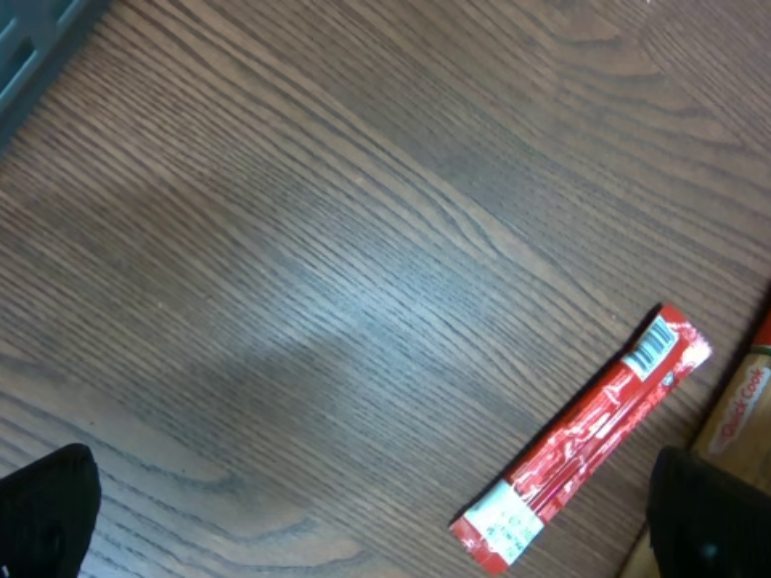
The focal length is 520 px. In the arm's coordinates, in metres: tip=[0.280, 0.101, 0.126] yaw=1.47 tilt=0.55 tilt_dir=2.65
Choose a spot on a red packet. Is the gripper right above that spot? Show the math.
Red packet: at (498, 527)
Spot straight below the gripper: (292, 382)
Error right in the image: about 0.093 m
Error up in the image: about -0.067 m
Image right, in the arm's axes = (cos(yaw), sin(yaw)) = (cos(1.47), sin(1.47)) = (0.101, 0.995)
Image up, in the arm's axes = (-sin(yaw), cos(yaw)) = (-0.995, 0.101)
Move = error right * image right + error up * image up = 0.093 * (0.101, 0.995) + (-0.067) * (-0.995, 0.101) = (0.076, 0.086) m
Goal = tip + move = (0.280, 0.101) + (0.076, 0.086) = (0.356, 0.187) m
Length of the move = sqrt(0.076^2 + 0.086^2) = 0.115 m
Lined up (within 0.02 m)? 0.115 >= 0.02, so no
